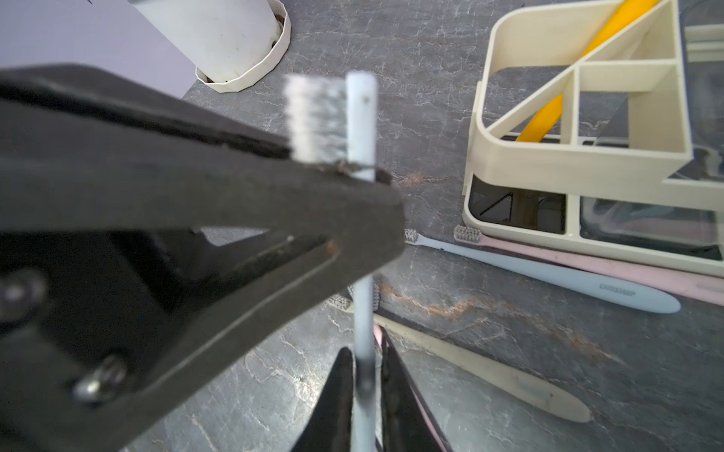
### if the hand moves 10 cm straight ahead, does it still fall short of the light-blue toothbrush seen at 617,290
no

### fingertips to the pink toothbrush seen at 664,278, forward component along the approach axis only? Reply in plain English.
Counting only the direction the gripper points, the pink toothbrush seen at 664,278 is ahead of the jaw tips by 6.7 cm.

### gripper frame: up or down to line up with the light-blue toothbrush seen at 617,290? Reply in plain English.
For pointing at the light-blue toothbrush seen at 617,290, the required vertical shift in the gripper frame is down.

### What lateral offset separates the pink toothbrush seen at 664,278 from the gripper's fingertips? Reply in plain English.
In the left-right direction, the pink toothbrush seen at 664,278 is displaced from the claw by 19.0 cm to the right.

